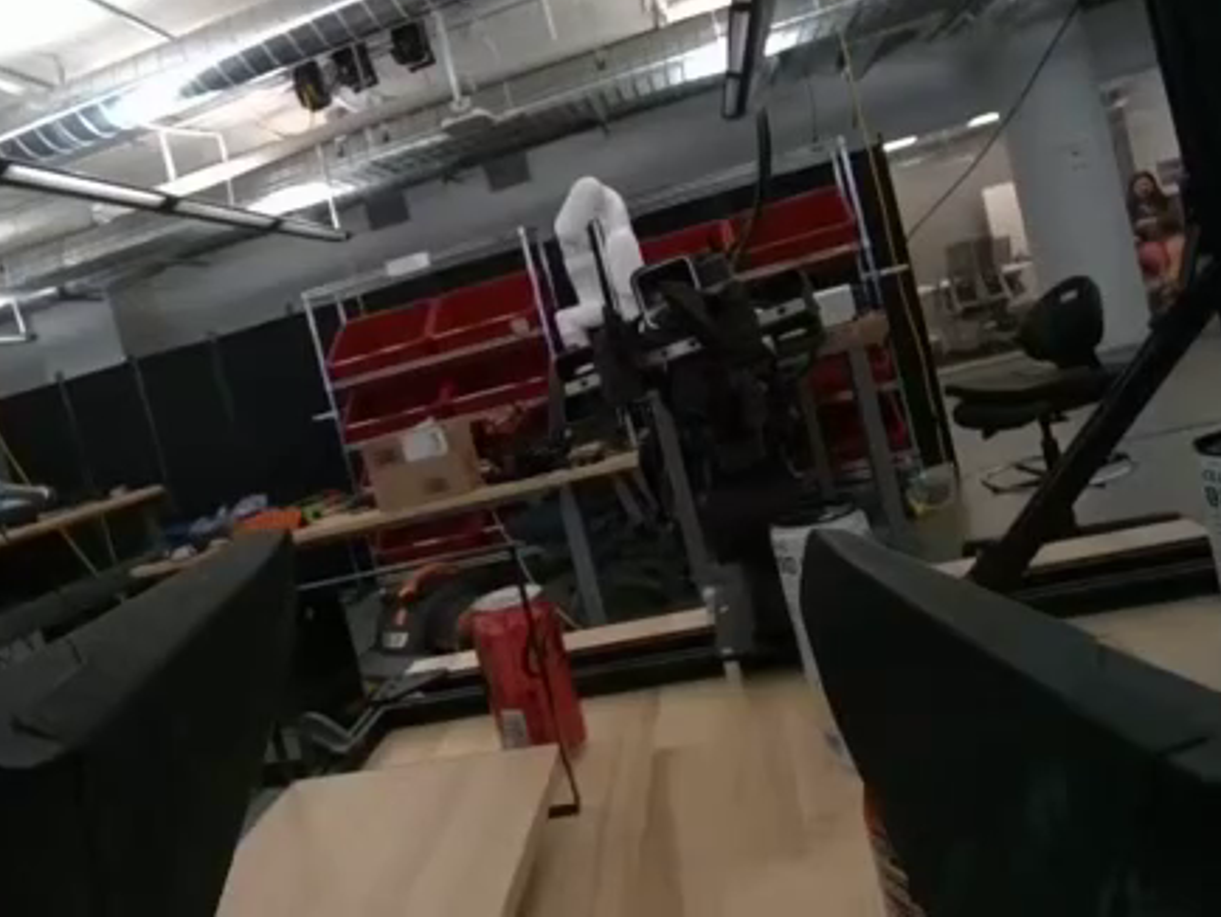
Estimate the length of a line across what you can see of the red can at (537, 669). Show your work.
Actual size ~ 5.9 cm
Opposite edges: (487, 682), (566, 662)
Size in the image = sqrt((566 - 487)**2 + (682 - 662)**2) = 81 px
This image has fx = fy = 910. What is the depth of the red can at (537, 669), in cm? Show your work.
Distance = focal length * actual size / size in the image = 910 * 5.9 / 81 = 66.3 cm
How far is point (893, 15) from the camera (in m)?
4.452
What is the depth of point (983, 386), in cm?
312.0
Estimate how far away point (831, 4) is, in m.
4.273
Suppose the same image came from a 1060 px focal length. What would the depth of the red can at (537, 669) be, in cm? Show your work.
Distance = focal length * actual size / size in the image = 1060 * 5.9 / 81 = 77.2 cm
